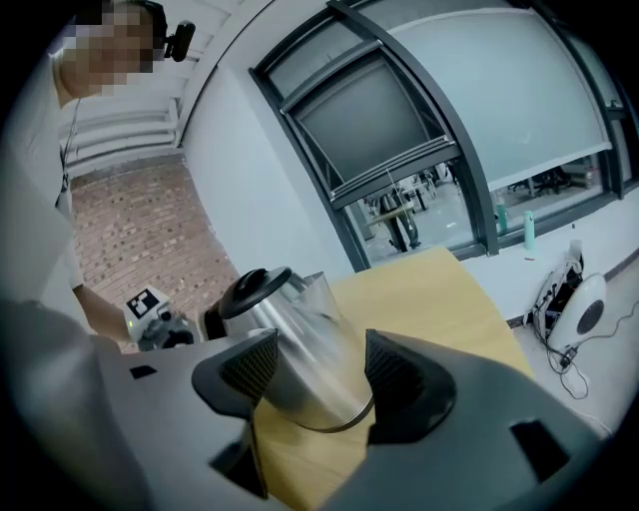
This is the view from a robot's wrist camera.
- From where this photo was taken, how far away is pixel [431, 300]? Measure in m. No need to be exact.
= 0.27
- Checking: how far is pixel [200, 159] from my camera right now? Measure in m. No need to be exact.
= 1.11
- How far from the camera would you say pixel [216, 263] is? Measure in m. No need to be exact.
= 1.35
